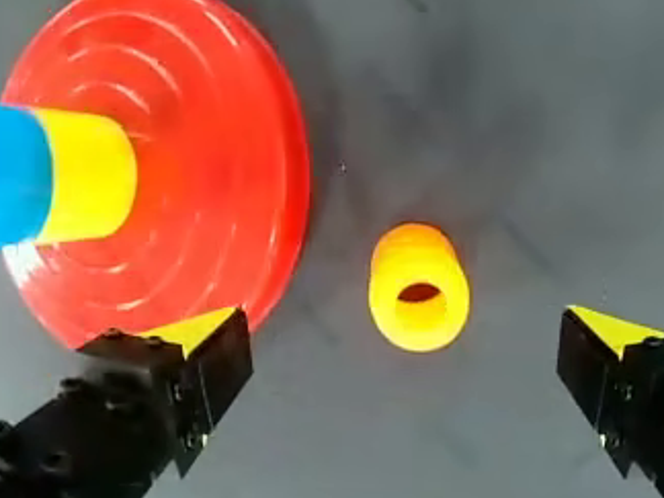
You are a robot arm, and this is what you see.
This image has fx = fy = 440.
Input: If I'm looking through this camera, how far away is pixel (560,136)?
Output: 14.9 centimeters
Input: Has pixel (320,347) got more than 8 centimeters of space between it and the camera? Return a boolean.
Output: True
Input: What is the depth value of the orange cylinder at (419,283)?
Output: 12.0 centimeters
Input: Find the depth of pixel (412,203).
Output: 16.3 centimeters
